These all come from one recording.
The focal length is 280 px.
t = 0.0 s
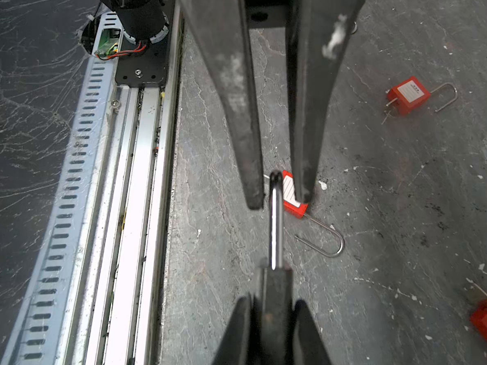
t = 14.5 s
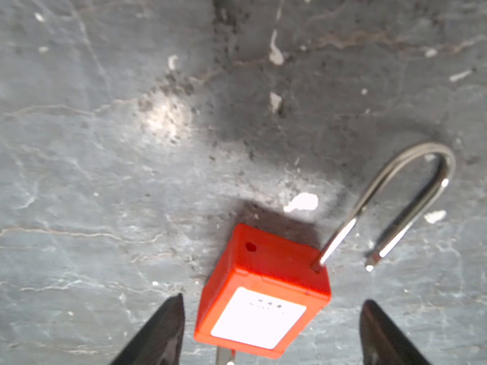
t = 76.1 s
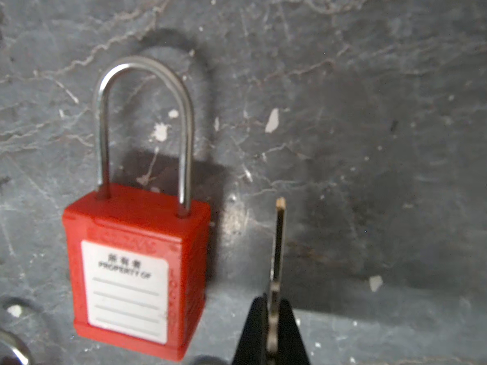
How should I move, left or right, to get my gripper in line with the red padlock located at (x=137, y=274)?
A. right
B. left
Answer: B
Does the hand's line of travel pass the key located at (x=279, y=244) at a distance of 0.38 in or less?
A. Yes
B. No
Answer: B
